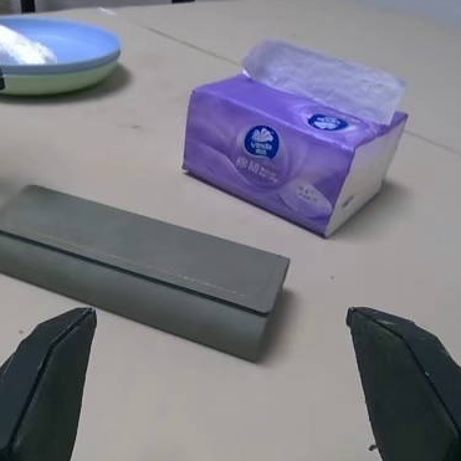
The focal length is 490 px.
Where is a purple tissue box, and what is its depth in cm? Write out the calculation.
Location: (280, 150)
Endpoints: (273, 213), (301, 96)
Size in pixels = sqrt((301 - 273)**2 + (213 - 96)**2) = 120 px
Real size ~ 7.8 cm
Distance from the camera = focal length * real size / size in pixels = 490 * 7.8 / 120 = 31.9 cm
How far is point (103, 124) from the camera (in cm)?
42.4
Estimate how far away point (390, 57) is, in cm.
71.7
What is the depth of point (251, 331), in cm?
21.9
